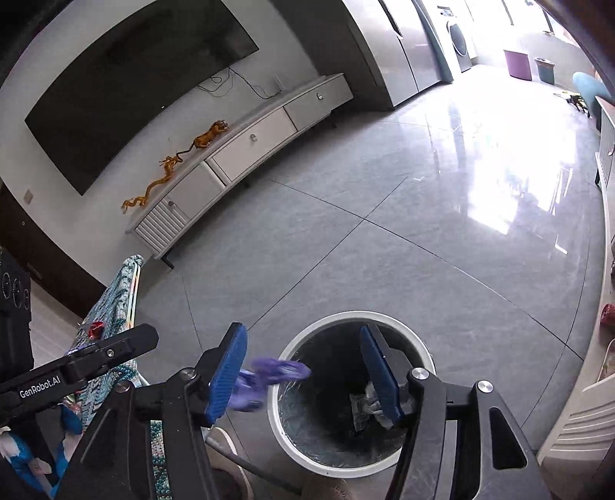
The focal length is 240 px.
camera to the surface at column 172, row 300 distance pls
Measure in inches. 45.7 in
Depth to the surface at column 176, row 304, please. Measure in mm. 1123 mm
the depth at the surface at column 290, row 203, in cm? 114.7 cm
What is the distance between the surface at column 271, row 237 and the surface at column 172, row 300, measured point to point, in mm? 669 mm
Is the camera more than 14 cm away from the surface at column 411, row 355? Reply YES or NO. YES
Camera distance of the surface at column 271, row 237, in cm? 104.4 cm
